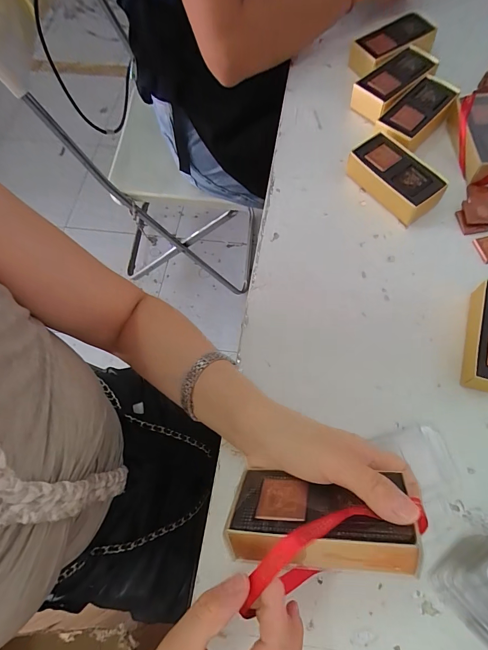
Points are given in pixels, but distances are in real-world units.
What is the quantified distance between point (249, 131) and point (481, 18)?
0.41 m

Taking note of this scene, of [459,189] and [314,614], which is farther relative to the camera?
[459,189]

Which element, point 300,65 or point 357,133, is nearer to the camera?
point 357,133

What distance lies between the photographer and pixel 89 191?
6.043 ft

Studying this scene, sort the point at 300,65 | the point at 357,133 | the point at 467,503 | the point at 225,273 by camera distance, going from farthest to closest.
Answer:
the point at 225,273 > the point at 300,65 > the point at 357,133 > the point at 467,503

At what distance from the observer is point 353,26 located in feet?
1.85

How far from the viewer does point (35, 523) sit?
219mm

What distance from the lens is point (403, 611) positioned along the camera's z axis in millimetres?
239

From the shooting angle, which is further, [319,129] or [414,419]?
[319,129]

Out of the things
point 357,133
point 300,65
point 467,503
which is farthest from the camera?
point 300,65

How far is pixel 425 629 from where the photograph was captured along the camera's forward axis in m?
0.23

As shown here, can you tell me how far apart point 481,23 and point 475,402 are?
2.090 feet

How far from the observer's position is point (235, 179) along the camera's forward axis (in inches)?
32.07

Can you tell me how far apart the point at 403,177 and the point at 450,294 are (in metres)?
0.15

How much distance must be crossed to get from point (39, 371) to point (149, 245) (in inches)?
47.82

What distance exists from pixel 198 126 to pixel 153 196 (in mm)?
203

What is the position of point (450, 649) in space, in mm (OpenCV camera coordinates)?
(171, 270, 222)

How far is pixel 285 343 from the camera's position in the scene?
14.56 inches

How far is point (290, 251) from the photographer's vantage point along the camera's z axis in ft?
1.37

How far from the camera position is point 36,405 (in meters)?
0.23

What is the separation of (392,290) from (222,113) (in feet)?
1.62

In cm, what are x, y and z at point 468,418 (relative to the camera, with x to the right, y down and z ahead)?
(22.8, 9.6, 30.6)

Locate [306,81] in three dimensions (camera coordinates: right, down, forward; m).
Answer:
(0.097, -0.345, 0.544)
